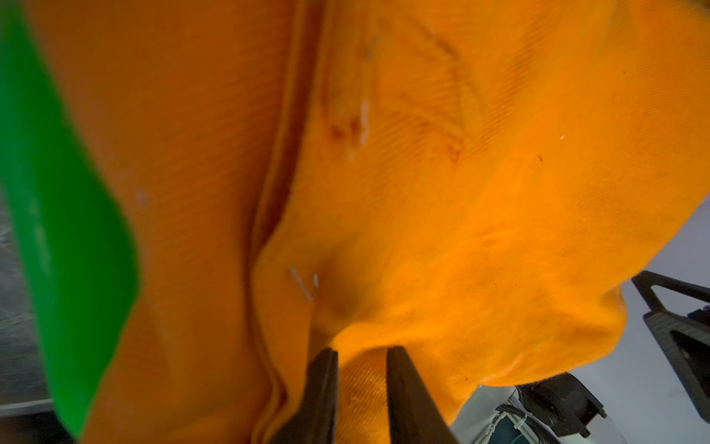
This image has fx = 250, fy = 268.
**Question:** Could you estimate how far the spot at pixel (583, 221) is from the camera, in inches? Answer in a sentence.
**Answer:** In this image, the depth of the spot at pixel (583, 221) is roughly 5.0 in.

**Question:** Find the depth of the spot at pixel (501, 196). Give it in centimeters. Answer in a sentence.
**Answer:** The camera is separated from the spot at pixel (501, 196) by 10.2 cm.

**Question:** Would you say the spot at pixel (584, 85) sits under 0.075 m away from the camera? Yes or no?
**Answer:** no

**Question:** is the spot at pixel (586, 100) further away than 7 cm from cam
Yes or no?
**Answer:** yes

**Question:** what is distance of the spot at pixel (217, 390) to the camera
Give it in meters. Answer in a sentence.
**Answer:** From the viewpoint of this photo, the spot at pixel (217, 390) is 0.072 m away.

